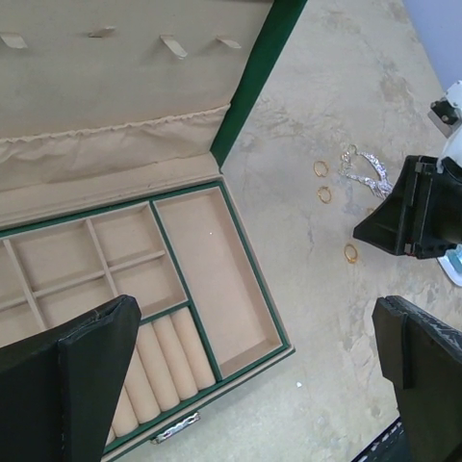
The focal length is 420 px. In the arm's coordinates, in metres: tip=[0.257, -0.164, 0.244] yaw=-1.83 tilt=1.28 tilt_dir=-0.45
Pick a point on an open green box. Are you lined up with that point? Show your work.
Open green box: at (254, 279)
Spot straight below the gripper: (117, 360)
Gap right in the image ≈ 0.090 m
Gap up in the image ≈ 0.068 m
Image right, in the arm's axes = (cos(yaw), sin(yaw)) = (cos(-1.83), sin(-1.83)) = (-0.256, -0.967)
Image up, in the arm's axes = (-sin(yaw), cos(yaw)) = (0.967, -0.256)
Move = gap right · image right + gap up · image up = 0.090 · (-0.256, -0.967) + 0.068 · (0.967, -0.256) = (0.043, -0.104) m
Target = tip + move = (0.257, -0.164) + (0.043, -0.104) = (0.300, -0.268) m
Length of the move = √(0.043² + (-0.104)²) = 0.113 m
Lined up (within 0.02 m)? 0.113 ≥ 0.02, so no
